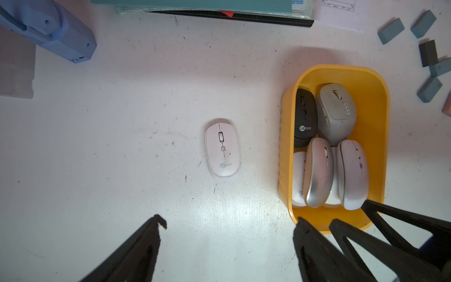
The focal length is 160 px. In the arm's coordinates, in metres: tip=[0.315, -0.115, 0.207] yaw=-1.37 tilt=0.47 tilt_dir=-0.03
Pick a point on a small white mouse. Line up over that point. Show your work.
Small white mouse: at (221, 139)
Going straight down, the gripper lands at: (214, 170)
Error right in the image ~ 0.014 m
Error up in the image ~ 0.047 m
Image right, in the arm's axes = (cos(yaw), sin(yaw)) = (cos(-1.37), sin(-1.37)) = (0.199, -0.980)
Image up, in the arm's axes = (-sin(yaw), cos(yaw)) = (0.980, 0.199)
Move = error right * image right + error up * image up = 0.014 * (0.199, -0.980) + 0.047 * (0.980, 0.199) = (0.049, -0.004) m
Goal = tip + move = (0.315, -0.115) + (0.049, -0.004) = (0.364, -0.119) m
Distance to move = sqrt(0.049**2 + (-0.004)**2) = 0.049 m
Lined up before moving (within 0.02 m)? 0.049 >= 0.02, so no
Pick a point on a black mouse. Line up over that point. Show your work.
Black mouse: at (306, 114)
Going straight down, the gripper lands at: (214, 170)
Error right in the image ~ 0.160 m
Error up in the image ~ 0.089 m
Image right, in the arm's axes = (cos(yaw), sin(yaw)) = (cos(-1.37), sin(-1.37)) = (0.199, -0.980)
Image up, in the arm's axes = (-sin(yaw), cos(yaw)) = (0.980, 0.199)
Move = error right * image right + error up * image up = 0.160 * (0.199, -0.980) + 0.089 * (0.980, 0.199) = (0.119, -0.139) m
Goal = tip + move = (0.315, -0.115) + (0.119, -0.139) = (0.434, -0.254) m
Distance to move = sqrt(0.119**2 + (-0.139)**2) = 0.183 m
Lined up before moving (within 0.02 m)? 0.183 >= 0.02, so no
